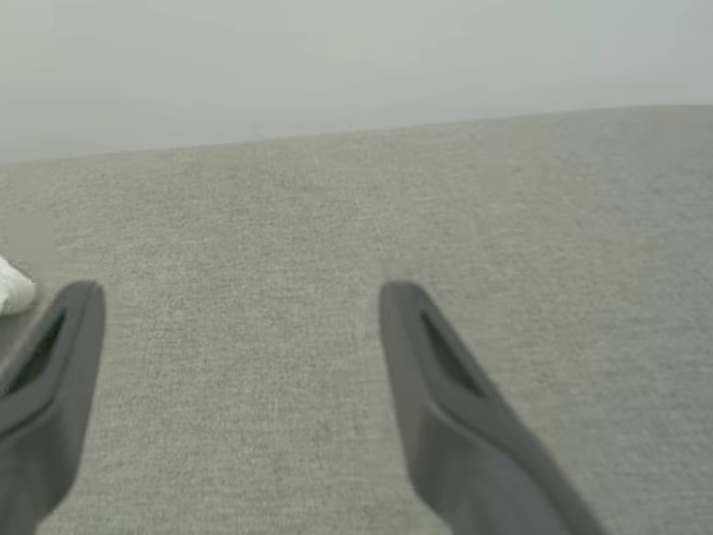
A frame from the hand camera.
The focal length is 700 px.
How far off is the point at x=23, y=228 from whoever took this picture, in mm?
348 millimetres.
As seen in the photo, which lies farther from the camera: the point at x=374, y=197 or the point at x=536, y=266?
The point at x=374, y=197.
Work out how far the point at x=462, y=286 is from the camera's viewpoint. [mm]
299 millimetres.
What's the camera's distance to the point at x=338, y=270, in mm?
308 millimetres.
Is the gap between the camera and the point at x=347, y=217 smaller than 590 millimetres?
Yes.
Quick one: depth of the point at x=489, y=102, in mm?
623 millimetres.
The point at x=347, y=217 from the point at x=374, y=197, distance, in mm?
26 millimetres.
